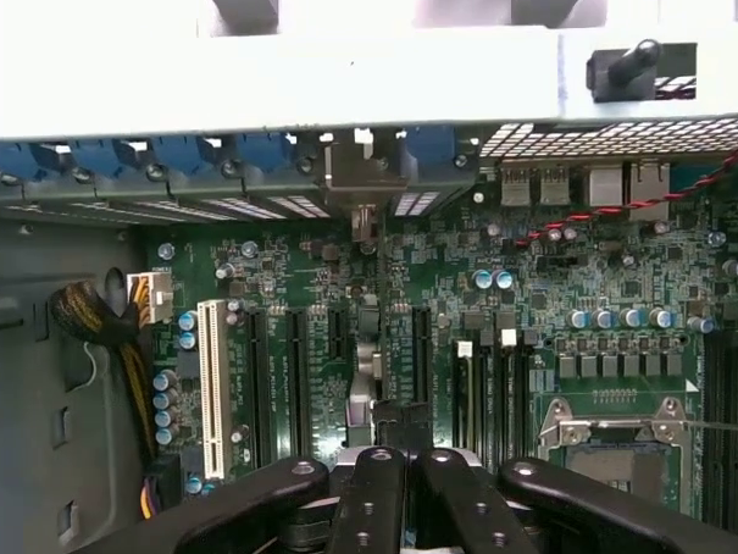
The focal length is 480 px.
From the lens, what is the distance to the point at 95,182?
13.0 cm

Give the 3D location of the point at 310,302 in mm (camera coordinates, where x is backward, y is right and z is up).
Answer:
(-239, -29, -12)

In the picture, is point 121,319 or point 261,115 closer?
point 261,115

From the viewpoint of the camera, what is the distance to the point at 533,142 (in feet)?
0.551

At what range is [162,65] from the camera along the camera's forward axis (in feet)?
0.284

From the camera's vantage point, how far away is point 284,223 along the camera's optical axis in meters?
0.238

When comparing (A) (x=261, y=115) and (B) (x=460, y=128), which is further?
(B) (x=460, y=128)

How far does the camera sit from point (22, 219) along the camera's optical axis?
0.526 ft

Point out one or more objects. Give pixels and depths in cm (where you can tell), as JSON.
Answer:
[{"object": "gpu", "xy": [365, 376]}, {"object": "CPU socket", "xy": [619, 431], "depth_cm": 23.4}]

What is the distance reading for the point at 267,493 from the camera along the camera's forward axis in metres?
0.092

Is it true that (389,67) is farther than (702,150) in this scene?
No

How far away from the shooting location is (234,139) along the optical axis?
0.411ft

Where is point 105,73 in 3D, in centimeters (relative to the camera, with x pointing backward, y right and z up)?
(-8.7, -4.8, 3.7)

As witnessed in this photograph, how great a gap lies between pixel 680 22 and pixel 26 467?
0.353m

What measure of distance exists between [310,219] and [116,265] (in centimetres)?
9.4

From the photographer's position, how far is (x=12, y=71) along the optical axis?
87mm

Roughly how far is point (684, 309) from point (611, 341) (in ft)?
0.129
